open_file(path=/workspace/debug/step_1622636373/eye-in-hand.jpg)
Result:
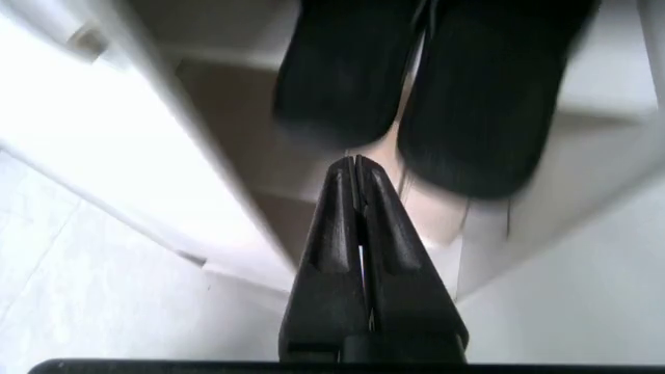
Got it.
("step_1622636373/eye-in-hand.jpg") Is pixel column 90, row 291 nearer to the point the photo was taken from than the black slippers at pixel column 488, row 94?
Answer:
no
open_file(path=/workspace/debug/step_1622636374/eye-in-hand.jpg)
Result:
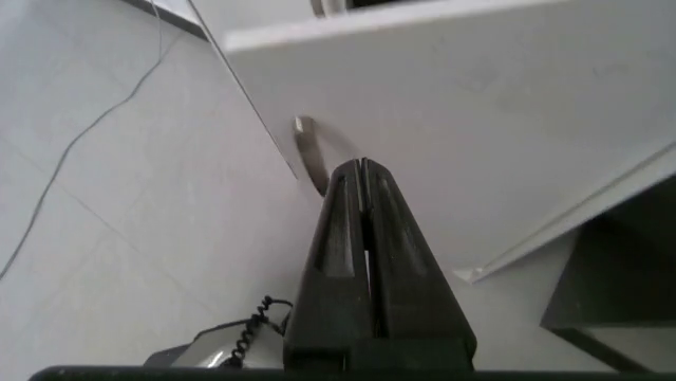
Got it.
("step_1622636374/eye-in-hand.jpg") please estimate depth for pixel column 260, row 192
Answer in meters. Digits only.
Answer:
1.118
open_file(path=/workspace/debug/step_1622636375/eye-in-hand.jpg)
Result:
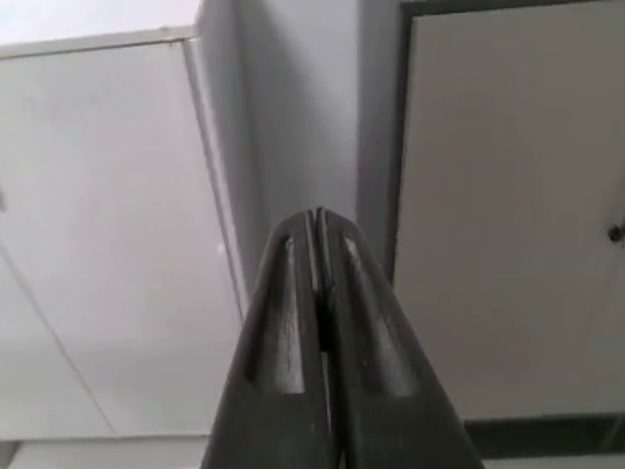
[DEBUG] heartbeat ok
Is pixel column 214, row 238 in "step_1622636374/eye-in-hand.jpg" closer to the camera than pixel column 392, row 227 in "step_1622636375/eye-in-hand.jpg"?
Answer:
no
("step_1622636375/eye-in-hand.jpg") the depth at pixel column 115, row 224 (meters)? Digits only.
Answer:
0.682
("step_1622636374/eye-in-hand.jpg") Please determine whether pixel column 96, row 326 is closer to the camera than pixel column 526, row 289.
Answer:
no
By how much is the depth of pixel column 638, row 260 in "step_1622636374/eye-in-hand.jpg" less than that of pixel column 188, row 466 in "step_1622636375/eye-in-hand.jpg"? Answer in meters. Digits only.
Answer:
0.437
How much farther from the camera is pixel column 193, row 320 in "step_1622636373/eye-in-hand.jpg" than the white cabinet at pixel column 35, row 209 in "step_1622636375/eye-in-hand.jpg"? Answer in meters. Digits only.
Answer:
0.137
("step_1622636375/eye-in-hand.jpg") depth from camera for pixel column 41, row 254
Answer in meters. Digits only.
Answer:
0.722
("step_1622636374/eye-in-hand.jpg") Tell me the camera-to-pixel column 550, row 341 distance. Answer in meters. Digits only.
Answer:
0.848
